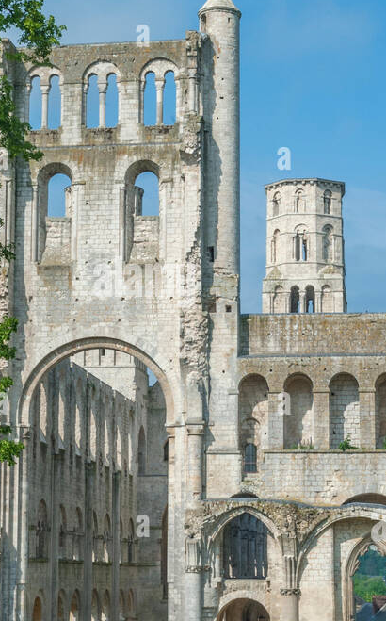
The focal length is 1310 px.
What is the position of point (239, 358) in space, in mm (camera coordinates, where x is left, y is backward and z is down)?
(-1382, -38908, 1429)

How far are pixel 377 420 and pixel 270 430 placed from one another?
3.27 m

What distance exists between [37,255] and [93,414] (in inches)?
512

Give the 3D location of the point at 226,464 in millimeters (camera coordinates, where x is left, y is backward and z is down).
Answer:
(-960, -37605, 4416)

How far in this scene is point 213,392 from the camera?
38.2 meters

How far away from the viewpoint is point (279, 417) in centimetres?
3865

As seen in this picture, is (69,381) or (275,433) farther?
(69,381)

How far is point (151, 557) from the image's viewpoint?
178ft

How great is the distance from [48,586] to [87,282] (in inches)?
440

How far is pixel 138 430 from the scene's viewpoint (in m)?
57.3

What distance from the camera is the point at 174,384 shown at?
126ft

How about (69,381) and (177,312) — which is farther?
(69,381)

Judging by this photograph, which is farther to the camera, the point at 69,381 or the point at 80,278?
the point at 69,381

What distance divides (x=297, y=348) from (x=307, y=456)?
349 centimetres

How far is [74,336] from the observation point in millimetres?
39201

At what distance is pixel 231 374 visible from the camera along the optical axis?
126 feet

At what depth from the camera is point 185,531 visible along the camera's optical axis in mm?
37227

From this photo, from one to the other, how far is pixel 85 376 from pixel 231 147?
45.0ft

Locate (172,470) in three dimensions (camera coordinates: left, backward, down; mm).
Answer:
(589, -37952, 4655)

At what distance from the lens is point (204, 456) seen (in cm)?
3777

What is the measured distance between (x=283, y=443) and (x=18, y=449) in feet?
54.4
